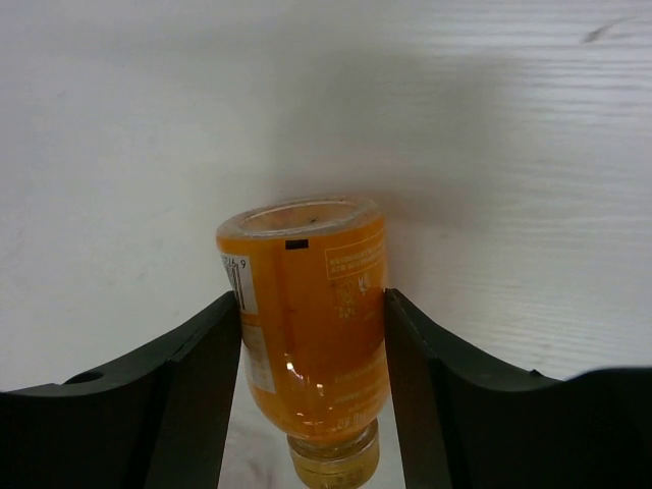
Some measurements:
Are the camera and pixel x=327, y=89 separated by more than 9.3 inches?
Nope
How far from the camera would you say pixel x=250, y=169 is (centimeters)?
20.2
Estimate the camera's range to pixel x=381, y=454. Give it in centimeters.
23.8
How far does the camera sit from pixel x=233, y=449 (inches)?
11.0
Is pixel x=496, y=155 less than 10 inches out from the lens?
Yep
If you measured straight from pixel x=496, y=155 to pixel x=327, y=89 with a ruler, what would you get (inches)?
3.1
